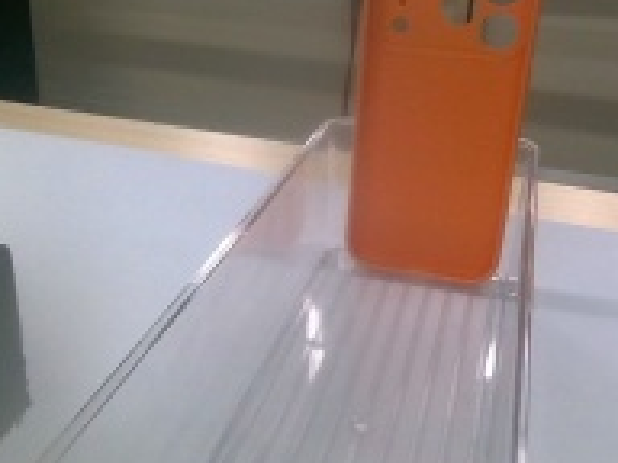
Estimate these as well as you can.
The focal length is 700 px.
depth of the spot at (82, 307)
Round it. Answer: The photo places the spot at (82, 307) at a depth of 32 cm.
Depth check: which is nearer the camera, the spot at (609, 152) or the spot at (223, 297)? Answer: Checking the spot at (609, 152) against the spot at (223, 297), the one with less depth is the spot at (223, 297).
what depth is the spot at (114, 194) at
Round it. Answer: In camera coordinates, the spot at (114, 194) has a depth of 43 cm.
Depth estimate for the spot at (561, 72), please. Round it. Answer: The spot at (561, 72) appears at a camera distance of 145 cm.
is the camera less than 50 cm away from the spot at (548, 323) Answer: yes
